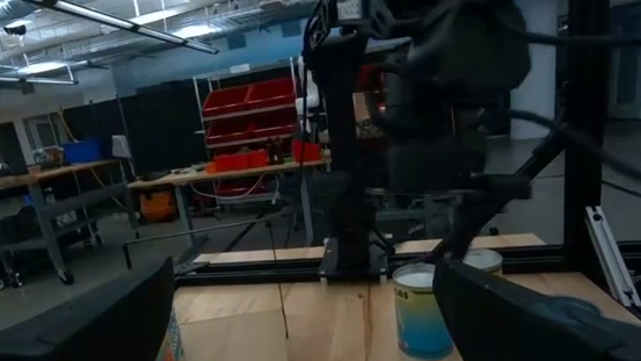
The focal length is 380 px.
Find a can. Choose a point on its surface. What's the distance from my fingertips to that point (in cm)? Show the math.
Where the fingertips would meet: pixel (314, 278), depth ≈ 11.0 cm
Can: pixel (424, 340), depth ≈ 45.0 cm
Forward = object depth - fingertip depth = 45.0 - 11.0 = 34.0 cm
Right of the fingertips ≈ 16.5 cm
Down from the fingertips ≈ 13.5 cm
Straight-line distance = √(forward² + right² + down²) = √(34.0² + 16.5² + 13.5²) = 40.1 cm
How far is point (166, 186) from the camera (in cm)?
338.9
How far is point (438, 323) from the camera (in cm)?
44.3
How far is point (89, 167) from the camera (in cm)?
350.6
